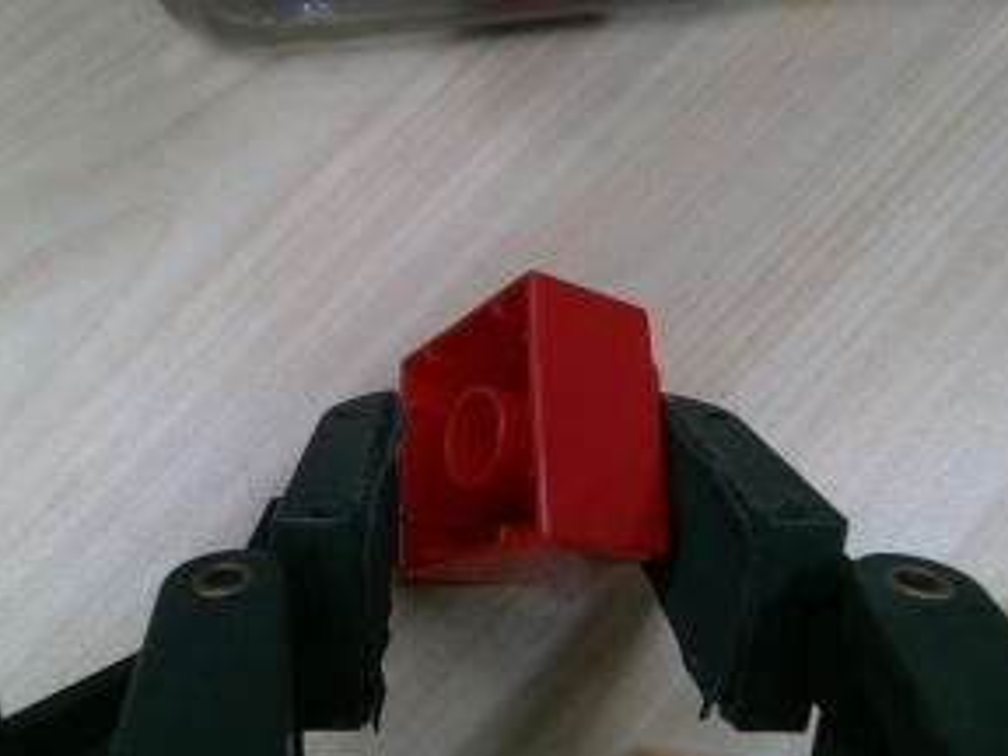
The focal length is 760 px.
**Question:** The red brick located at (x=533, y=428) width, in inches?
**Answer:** 1.2 inches

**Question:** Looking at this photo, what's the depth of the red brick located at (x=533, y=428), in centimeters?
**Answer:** 7.9 centimeters

